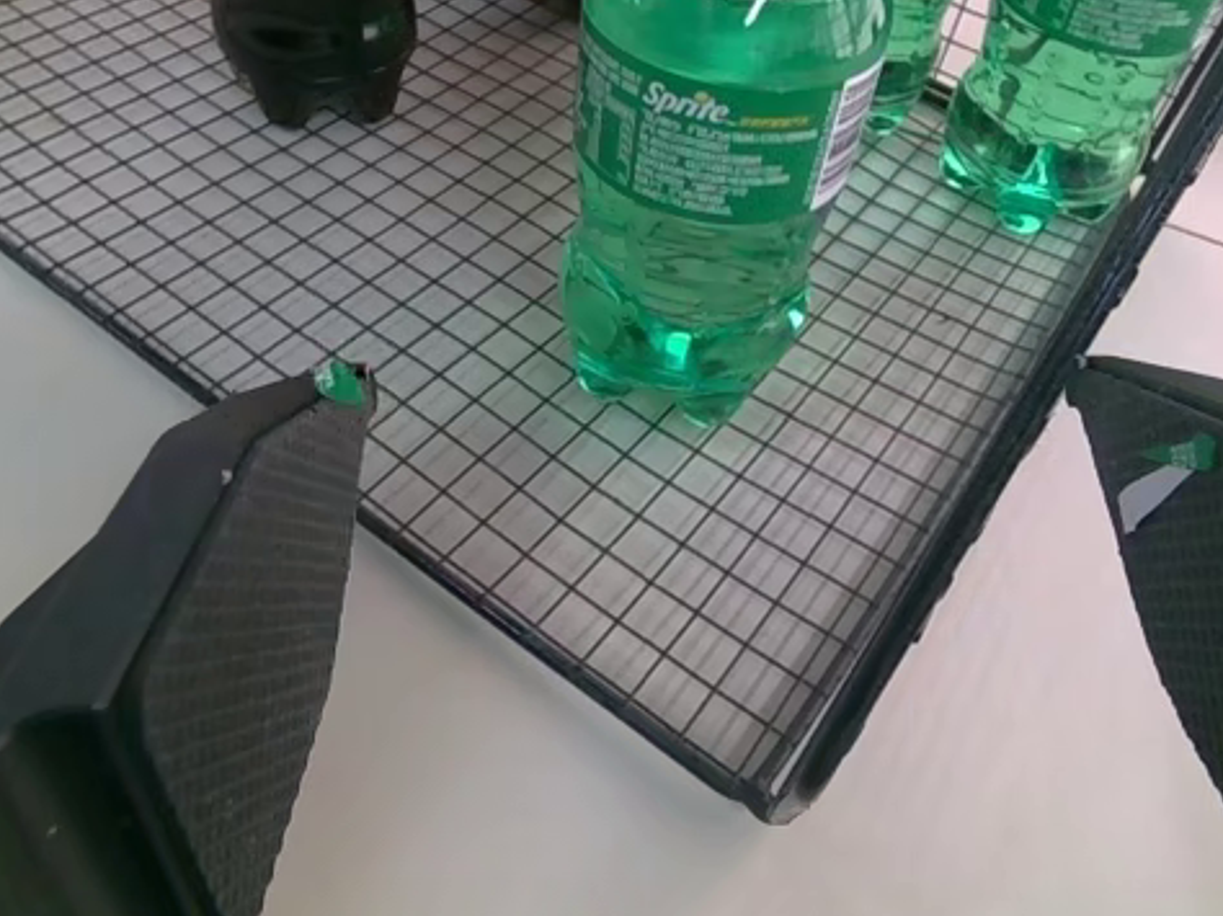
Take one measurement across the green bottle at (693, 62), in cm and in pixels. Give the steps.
Physical size ≈ 6.0 cm
Opposite edges: (578, 54), (876, 77)
Size in the image = √((876 - 578)² + (77 - 54)²) = 299 px
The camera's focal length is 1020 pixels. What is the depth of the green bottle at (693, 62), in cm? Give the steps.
Distance from the camera = focal length · physical size / size in the image = 1020 · 6.0 / 299 = 20.5 cm
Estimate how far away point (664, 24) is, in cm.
19.1
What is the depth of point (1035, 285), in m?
0.329
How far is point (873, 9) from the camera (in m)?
0.200
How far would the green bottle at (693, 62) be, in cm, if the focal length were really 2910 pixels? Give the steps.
Distance from the camera = focal length · physical size / size in the image = 2910 · 6.0 / 299 = 58.4 cm
